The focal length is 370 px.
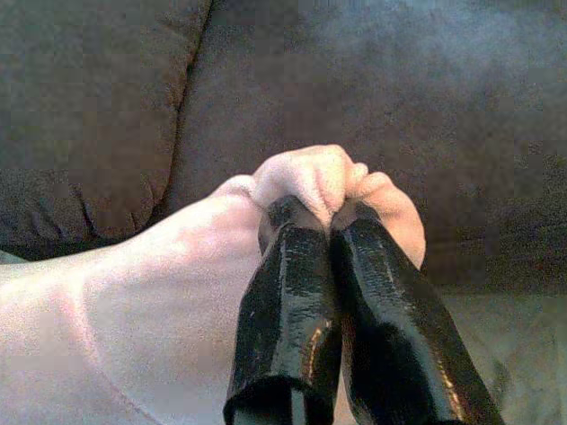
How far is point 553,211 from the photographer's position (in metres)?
0.360

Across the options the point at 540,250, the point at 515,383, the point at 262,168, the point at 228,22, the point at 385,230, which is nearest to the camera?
the point at 385,230

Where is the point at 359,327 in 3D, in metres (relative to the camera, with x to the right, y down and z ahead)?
(0.013, 0.019, 0.060)

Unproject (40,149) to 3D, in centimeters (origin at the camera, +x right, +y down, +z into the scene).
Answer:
(-19.6, -5.1, 29.0)

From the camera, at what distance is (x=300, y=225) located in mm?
76

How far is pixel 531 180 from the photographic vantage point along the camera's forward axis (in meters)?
0.359

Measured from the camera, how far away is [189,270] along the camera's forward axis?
0.118 meters

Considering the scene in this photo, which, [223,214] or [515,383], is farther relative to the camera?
[515,383]

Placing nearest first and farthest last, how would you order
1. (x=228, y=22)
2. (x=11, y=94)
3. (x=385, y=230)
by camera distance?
(x=385, y=230)
(x=11, y=94)
(x=228, y=22)

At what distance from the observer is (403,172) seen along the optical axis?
0.365 m

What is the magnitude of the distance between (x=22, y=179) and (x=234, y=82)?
254 mm

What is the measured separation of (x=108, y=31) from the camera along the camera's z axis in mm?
363

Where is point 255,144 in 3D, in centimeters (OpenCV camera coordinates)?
(-3.1, -7.5, 39.9)

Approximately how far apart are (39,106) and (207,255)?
10.85 inches

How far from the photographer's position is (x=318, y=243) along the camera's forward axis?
2.78 inches

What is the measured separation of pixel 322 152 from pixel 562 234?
0.381 meters

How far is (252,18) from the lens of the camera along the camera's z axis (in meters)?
0.501

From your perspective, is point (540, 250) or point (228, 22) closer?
point (540, 250)

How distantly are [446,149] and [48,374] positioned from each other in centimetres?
36.6

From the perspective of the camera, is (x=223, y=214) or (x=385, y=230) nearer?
(x=385, y=230)

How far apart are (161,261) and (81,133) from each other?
249 millimetres

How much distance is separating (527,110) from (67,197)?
1.481 ft

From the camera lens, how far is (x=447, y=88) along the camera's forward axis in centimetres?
38.7
